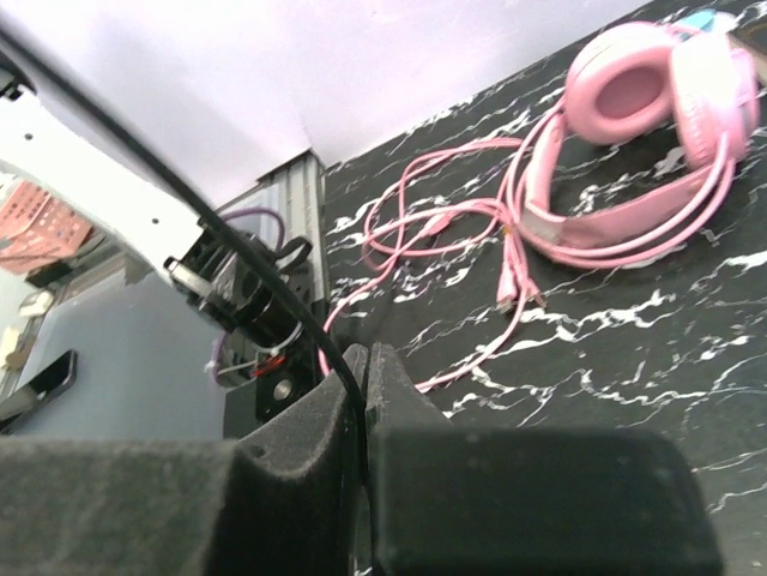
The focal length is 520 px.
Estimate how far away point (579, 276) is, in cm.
43.2
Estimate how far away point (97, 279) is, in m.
0.86
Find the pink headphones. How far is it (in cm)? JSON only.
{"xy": [646, 77], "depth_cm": 44.2}
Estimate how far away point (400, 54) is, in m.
0.68
